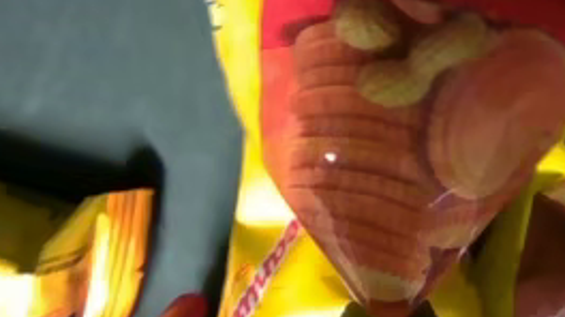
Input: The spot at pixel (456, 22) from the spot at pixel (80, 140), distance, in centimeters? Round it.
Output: ~10 centimeters
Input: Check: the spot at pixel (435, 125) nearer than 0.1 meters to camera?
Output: yes
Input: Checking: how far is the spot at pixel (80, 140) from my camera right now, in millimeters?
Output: ~161 millimeters
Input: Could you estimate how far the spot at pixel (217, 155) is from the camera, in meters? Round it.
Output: ~0.16 meters
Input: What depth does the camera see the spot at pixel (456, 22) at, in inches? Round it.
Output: ~3 inches
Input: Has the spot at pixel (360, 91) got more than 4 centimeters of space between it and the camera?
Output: yes
